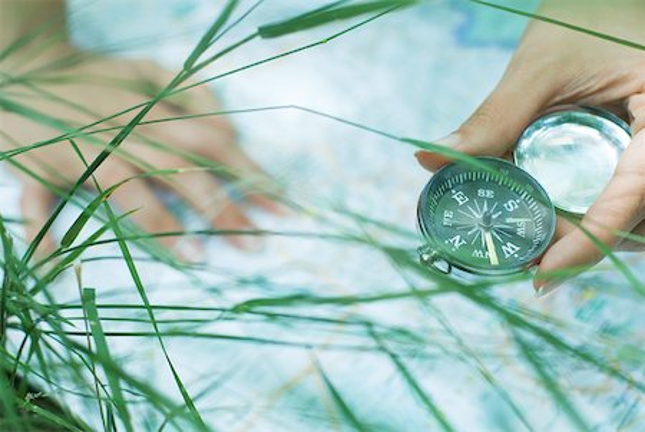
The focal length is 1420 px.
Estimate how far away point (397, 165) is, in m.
0.58
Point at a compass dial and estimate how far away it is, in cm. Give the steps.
Location: (486, 217)
Opposite edges: (419, 201), (552, 231)
Span in the image = √((552 − 419)² + (231 − 201)²) = 136 px
True span ≈ 4.5 cm
Depth = focal length × true span ÷ span in the image = 1420 × 4.5 ÷ 136 = 47.0 cm
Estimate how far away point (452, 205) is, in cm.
47.2
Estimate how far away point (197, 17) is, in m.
0.64
